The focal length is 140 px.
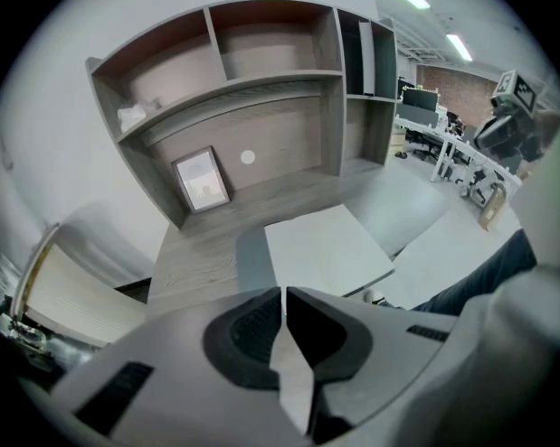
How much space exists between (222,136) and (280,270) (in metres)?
0.44

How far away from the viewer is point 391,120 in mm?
359

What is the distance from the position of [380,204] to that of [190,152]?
628 mm

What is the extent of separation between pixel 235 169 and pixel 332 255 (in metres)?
0.44

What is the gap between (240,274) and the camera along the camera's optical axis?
282mm

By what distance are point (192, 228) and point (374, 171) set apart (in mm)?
726

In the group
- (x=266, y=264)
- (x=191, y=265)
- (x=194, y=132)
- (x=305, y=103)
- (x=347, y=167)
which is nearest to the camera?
(x=266, y=264)

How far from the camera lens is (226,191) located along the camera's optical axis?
0.46 meters

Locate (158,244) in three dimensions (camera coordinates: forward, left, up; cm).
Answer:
(54.7, 60.3, -10.5)

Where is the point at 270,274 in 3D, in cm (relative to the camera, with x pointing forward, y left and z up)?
(26.9, 1.9, -10.6)

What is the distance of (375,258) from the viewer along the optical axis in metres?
0.24

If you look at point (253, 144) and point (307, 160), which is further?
point (307, 160)

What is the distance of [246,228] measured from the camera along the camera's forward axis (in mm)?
374

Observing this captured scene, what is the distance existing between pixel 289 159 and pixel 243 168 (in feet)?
0.59

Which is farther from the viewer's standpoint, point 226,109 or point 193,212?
point 193,212

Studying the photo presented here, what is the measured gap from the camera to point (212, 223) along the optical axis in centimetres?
41.4

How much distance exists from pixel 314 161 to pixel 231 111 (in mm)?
373

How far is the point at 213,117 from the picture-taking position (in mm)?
336

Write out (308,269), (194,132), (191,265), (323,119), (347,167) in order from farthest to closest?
1. (347,167)
2. (323,119)
3. (194,132)
4. (191,265)
5. (308,269)

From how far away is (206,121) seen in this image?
0.34m

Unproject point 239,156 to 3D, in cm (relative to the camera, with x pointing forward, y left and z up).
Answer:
(44.8, 14.7, 24.0)

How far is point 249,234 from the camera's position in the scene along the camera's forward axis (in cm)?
35.6

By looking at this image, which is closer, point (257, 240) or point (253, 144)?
point (257, 240)
